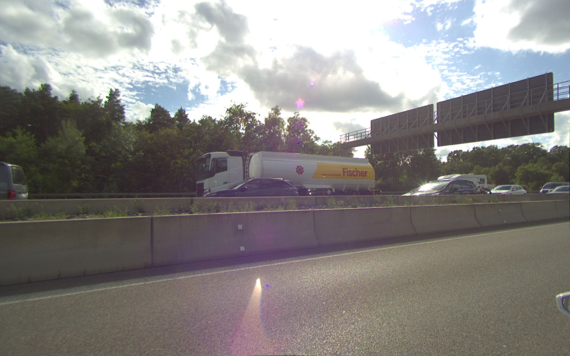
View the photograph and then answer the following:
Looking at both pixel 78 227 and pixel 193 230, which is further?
pixel 193 230

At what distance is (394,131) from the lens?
31.8m

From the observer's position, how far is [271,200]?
7.74m

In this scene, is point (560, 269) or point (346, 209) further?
point (346, 209)

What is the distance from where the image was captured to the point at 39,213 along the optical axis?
15.9 ft

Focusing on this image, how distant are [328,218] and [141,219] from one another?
4137mm

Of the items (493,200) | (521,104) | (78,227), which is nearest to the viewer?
(78,227)

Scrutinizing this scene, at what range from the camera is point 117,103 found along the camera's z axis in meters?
51.2

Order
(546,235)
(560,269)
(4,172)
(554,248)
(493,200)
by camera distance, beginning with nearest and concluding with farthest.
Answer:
(560,269)
(554,248)
(546,235)
(4,172)
(493,200)

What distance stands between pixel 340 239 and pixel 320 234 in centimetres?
61

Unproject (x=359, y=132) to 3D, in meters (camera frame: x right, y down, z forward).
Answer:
(9.35, -5.99, 37.98)

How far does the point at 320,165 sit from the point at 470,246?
13.5 metres

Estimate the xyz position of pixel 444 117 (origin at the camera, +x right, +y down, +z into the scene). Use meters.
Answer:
(15.32, -5.87, 28.48)

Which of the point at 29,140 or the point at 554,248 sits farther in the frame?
the point at 29,140

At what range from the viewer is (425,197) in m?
11.1

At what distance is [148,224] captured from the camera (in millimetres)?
5139

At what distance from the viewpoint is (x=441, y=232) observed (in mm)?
8831

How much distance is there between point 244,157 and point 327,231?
10.9 m

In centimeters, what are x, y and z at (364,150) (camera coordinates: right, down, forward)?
(1633, -594, 6162)

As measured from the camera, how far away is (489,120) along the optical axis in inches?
981

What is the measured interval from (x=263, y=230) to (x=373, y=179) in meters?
17.7

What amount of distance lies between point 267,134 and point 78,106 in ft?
112

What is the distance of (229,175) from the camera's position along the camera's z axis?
16.6 metres
